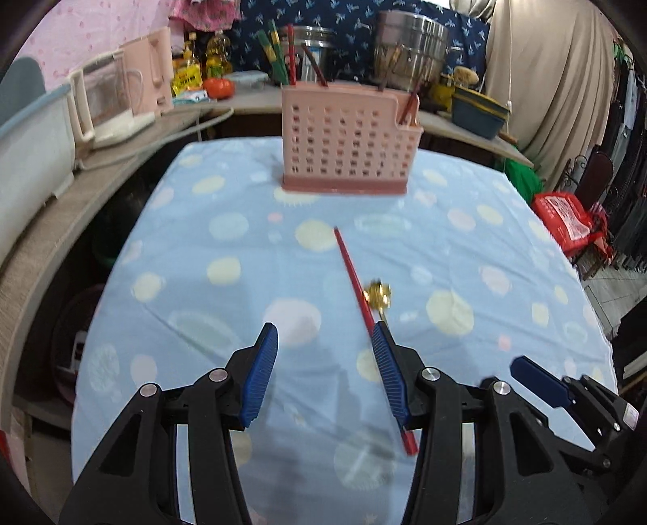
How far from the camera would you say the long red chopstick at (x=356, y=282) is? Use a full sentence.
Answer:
Measured from the camera, the long red chopstick at (x=356, y=282) is 9.3 inches away.
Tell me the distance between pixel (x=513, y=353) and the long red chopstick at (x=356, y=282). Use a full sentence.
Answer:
Measured point to point, pixel (x=513, y=353) and the long red chopstick at (x=356, y=282) are 7.3 inches apart.
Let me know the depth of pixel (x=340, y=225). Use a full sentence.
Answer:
Pixel (x=340, y=225) sits 11.5 inches from the camera.
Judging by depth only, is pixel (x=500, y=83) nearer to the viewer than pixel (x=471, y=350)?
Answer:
nope
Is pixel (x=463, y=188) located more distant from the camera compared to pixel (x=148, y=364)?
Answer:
yep
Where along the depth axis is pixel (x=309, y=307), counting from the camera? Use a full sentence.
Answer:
Measured from the camera, pixel (x=309, y=307) is 8.5 inches away.
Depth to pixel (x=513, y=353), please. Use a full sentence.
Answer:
Pixel (x=513, y=353) lies at roughly 7.4 inches from the camera.
